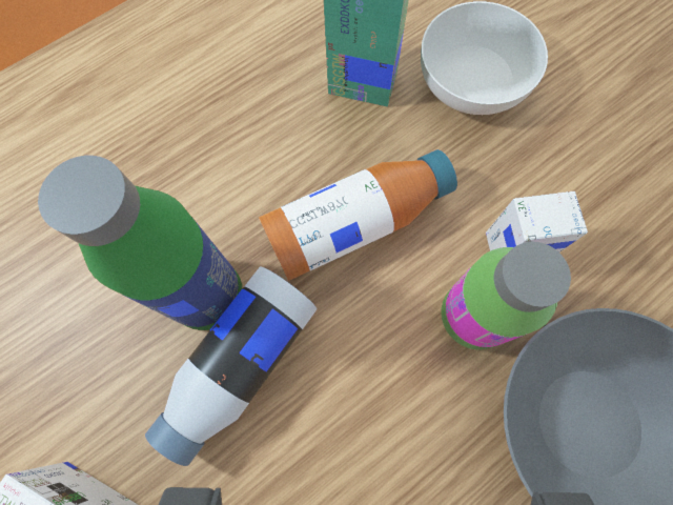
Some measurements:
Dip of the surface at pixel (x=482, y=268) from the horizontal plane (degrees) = 64
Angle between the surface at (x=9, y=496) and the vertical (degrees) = 90
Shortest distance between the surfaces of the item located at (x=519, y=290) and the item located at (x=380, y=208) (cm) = 4.7
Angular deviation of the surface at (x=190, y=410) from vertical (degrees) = 67
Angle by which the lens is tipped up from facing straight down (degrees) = 18
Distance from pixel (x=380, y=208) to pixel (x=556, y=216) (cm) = 10.0
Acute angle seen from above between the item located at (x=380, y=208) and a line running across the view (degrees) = 26
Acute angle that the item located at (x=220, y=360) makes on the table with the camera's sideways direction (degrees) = 55
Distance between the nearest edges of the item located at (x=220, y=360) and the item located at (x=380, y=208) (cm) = 0.4
